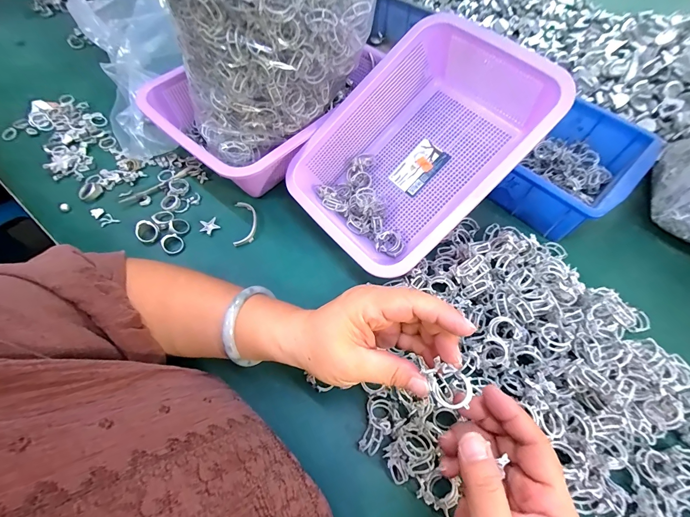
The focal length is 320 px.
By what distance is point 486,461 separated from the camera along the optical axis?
0.608 feet

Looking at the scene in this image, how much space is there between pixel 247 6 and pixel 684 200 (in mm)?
496

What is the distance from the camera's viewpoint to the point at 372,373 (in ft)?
0.71

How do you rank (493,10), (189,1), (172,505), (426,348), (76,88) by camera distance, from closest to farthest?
(172,505) < (426,348) < (189,1) < (76,88) < (493,10)

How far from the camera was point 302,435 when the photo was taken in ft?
0.99

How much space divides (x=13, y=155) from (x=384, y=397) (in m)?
0.59

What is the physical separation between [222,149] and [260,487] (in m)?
0.34

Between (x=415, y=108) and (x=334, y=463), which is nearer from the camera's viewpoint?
(x=334, y=463)

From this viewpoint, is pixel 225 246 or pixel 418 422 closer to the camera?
pixel 418 422

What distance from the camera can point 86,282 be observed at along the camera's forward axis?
23.2 centimetres

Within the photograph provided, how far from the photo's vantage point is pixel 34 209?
0.41m

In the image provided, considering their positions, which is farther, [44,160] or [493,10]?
[493,10]

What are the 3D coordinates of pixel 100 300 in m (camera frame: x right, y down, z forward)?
(-0.176, 0.030, 0.230)

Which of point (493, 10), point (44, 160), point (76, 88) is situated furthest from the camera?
point (493, 10)

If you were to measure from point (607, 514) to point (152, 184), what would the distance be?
583 mm

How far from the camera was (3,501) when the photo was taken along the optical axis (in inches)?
5.07

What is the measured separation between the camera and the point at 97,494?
14.7cm

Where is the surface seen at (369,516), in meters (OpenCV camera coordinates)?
(0.021, 0.216, 0.267)

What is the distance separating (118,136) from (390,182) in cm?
39.1

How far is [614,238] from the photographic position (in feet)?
1.33

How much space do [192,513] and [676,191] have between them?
0.56 m

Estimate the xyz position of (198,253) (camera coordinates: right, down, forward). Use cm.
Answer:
(-17.5, -0.7, 38.0)

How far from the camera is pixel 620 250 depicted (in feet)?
1.31
